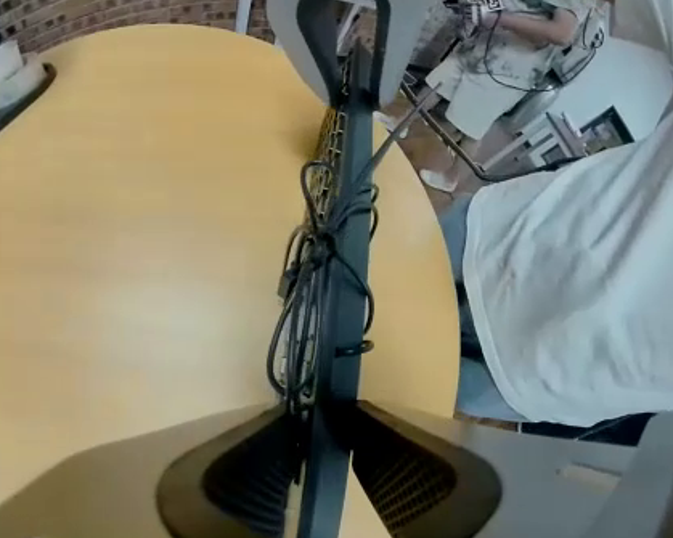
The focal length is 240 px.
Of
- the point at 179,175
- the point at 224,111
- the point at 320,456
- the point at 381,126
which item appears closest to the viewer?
the point at 320,456

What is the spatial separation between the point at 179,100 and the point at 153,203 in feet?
0.539

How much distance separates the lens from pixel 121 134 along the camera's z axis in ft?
0.679

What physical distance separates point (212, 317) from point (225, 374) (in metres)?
0.052

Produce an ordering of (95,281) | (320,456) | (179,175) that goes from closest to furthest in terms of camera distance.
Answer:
(320,456) < (95,281) < (179,175)

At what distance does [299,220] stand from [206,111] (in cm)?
19.5

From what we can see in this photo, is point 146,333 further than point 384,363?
No

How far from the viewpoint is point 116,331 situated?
160mm

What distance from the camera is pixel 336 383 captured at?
101 mm

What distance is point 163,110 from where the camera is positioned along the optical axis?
23.6 centimetres

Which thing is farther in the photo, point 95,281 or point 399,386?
point 399,386

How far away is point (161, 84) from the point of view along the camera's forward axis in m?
0.246

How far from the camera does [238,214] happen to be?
0.767 feet

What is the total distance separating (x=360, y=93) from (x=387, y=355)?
24.2cm

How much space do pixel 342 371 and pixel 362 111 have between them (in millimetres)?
159

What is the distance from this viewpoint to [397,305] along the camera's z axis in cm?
27.2

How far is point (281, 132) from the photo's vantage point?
288 millimetres

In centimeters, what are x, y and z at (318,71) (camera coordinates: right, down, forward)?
(-1.1, -14.0, 14.7)

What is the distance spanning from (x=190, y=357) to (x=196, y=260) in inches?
3.46

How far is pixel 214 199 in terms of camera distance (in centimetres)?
22.9

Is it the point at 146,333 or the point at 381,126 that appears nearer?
the point at 146,333

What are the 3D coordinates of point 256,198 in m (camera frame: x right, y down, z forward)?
(-0.085, -0.076, 0.246)

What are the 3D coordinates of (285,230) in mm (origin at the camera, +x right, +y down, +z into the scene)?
(-53, -41, 248)
